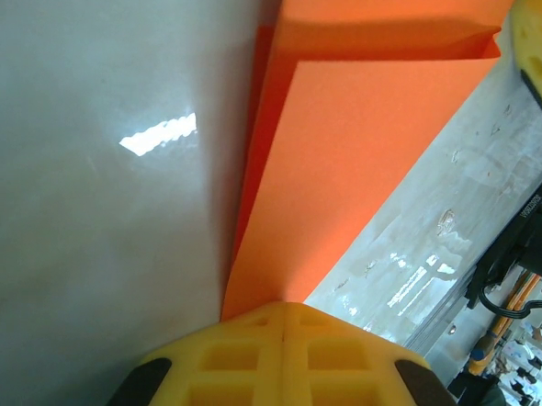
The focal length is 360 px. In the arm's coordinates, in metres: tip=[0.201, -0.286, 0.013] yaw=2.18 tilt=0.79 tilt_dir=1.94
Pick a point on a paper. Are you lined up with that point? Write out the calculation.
Paper: at (359, 150)
Going straight down, the gripper lands at: (277, 316)
Error right in the image ≈ 0.019 m
Error up in the image ≈ 0.044 m
Image right, in the arm's axes = (cos(yaw), sin(yaw)) = (cos(2.18), sin(2.18)) = (-0.572, 0.820)
Image up, in the arm's axes = (-sin(yaw), cos(yaw)) = (-0.820, -0.572)
Move = error right × image right + error up × image up = 0.019 × (-0.572, 0.820) + 0.044 × (-0.820, -0.572) = (-0.047, -0.010) m
Goal = tip + move = (0.201, -0.286) + (-0.047, -0.010) = (0.154, -0.296) m
Length of the move = √((-0.047)² + (-0.010)²) = 0.048 m
Lined up (within 0.02 m)? 0.048 ≥ 0.02, so no
